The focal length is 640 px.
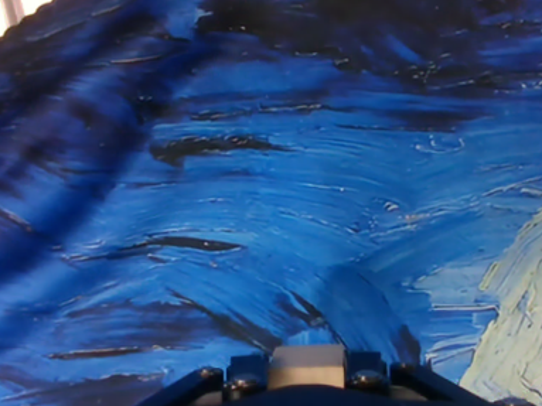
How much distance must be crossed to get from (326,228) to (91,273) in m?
0.116

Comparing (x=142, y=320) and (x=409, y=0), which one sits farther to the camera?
(x=142, y=320)

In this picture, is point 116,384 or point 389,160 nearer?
point 389,160

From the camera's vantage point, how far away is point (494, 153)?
0.299m

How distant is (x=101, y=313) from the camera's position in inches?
12.63

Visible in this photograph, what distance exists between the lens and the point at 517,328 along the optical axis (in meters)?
0.307

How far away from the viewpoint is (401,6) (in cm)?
29.5

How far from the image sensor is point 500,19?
0.292 metres

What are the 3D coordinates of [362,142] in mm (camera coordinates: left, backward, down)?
(-44, -303, -29)

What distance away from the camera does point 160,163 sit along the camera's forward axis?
31.1 cm

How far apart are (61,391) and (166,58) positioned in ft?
0.559

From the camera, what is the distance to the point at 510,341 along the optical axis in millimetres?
308

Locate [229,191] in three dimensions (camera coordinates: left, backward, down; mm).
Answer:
(20, -310, -6)

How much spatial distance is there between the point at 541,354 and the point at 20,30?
0.274 m

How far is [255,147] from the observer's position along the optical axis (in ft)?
1.007

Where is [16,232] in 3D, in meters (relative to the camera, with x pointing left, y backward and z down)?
(0.122, -0.319, 0.014)

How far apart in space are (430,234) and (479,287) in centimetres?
3.6

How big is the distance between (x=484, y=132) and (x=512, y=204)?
0.037 meters

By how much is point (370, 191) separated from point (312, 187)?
0.092 ft

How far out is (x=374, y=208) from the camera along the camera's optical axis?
0.306 meters
